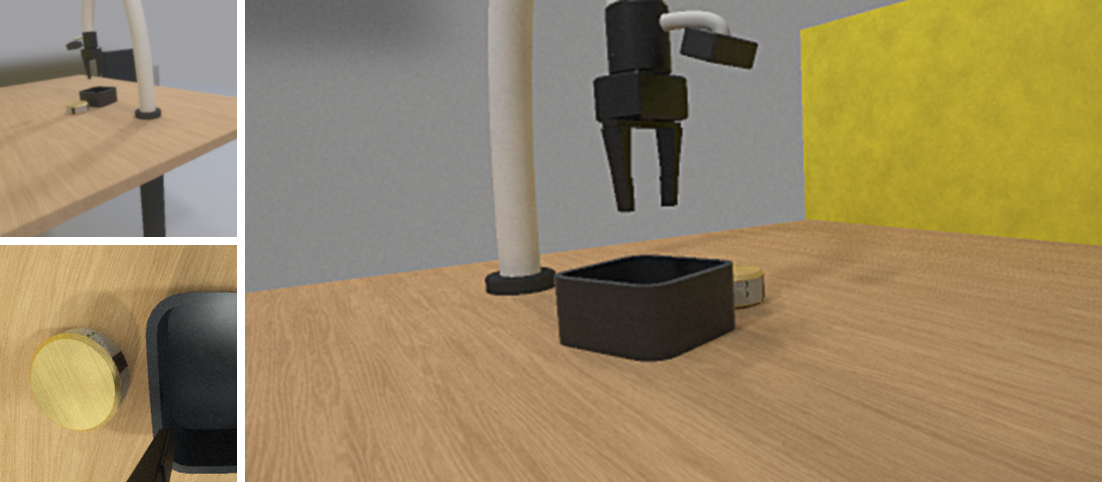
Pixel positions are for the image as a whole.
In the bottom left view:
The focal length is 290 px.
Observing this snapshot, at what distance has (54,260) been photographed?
0.245 m

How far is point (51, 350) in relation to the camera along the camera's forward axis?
8.98 inches

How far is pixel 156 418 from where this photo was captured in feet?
0.620

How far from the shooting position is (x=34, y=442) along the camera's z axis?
0.305 metres

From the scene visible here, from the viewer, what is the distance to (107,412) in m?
0.228

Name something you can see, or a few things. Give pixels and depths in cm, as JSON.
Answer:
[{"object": "can", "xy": [79, 378], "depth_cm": 22.7}]

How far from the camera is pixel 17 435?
1.017 ft

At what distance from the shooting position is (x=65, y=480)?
0.309 meters

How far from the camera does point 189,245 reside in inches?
8.28
